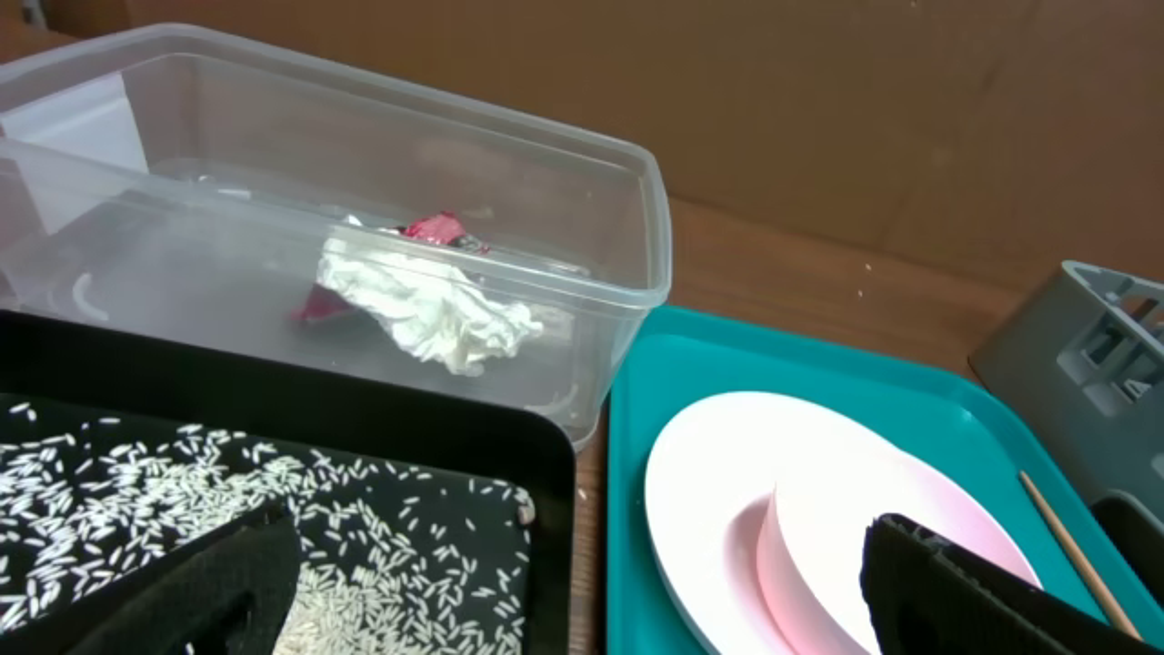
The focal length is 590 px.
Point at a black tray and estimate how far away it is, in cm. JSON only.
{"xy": [128, 373], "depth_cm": 25.1}
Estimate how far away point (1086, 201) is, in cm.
57.7
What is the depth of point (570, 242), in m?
0.427
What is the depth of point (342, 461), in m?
0.269
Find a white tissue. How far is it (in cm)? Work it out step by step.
Location: (455, 328)
Opposite edges: (324, 250), (513, 355)
Apparent size = √((513 − 324)² + (355 − 250)²) = 216 px
Physical size ≈ 9.3 cm
Depth = focal length × physical size ÷ apparent size = 590 × 9.3 ÷ 216 = 25.4 cm
